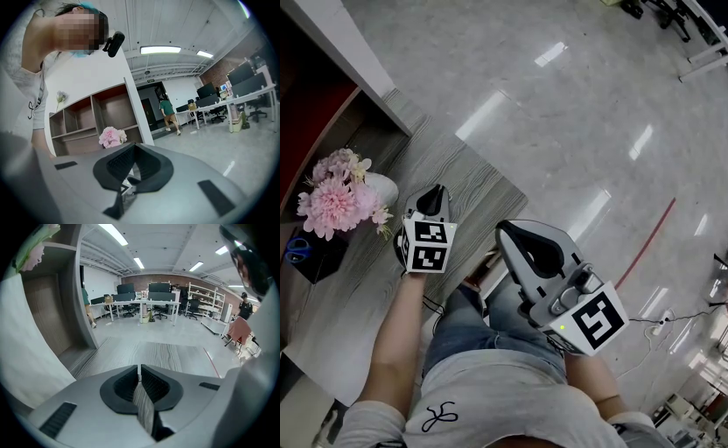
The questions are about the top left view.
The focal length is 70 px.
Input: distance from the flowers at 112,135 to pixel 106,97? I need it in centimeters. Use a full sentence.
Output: The Euclidean distance from the flowers at 112,135 to pixel 106,97 measures 35.0 cm.
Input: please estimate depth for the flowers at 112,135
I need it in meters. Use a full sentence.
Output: Looking through the camera, the flowers at 112,135 is about 0.249 m away.
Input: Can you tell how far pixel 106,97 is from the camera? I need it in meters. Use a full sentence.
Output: The camera is separated from pixel 106,97 by 0.490 m.
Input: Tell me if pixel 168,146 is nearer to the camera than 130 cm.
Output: No.
